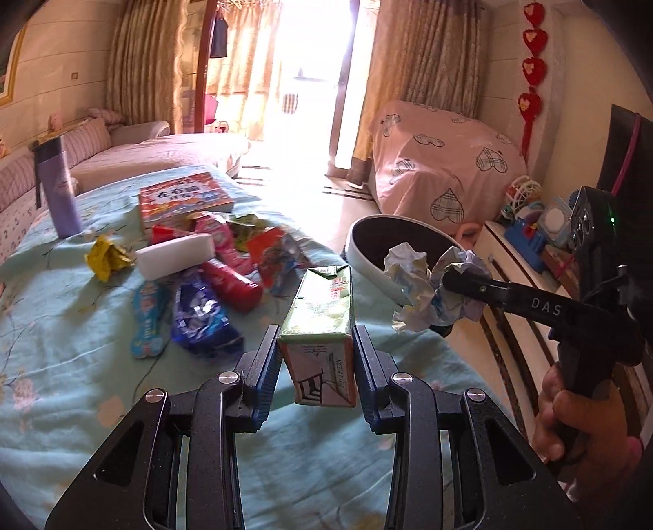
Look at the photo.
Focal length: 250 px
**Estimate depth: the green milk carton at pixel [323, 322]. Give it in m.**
0.099

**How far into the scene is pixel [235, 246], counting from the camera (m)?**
0.336

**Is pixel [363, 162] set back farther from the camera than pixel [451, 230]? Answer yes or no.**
Yes.

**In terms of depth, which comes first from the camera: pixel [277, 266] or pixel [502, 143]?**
pixel [277, 266]

